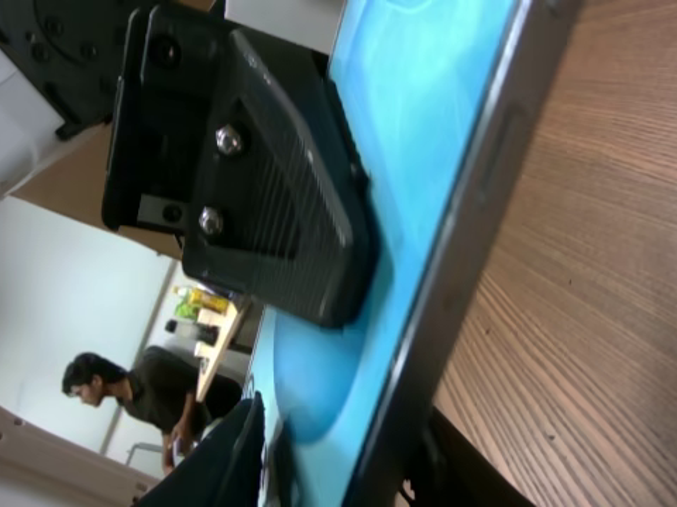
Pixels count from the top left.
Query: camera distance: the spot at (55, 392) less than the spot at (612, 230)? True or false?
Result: False.
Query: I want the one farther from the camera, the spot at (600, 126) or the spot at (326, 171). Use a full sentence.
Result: For the spot at (600, 126) versus the spot at (326, 171), the deeper object is the spot at (600, 126).
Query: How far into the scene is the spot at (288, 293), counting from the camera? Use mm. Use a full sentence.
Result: The spot at (288, 293) has a depth from the camera of 82 millimetres.
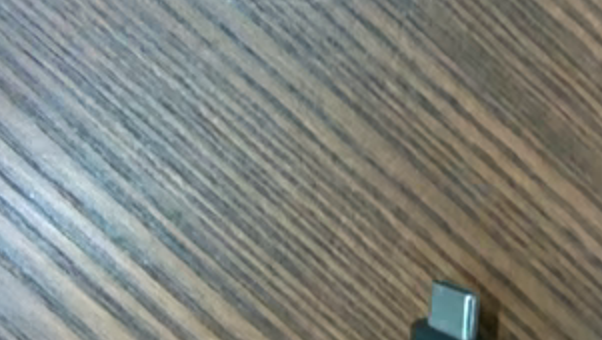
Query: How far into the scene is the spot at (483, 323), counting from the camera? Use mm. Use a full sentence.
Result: The spot at (483, 323) has a depth from the camera of 88 millimetres.
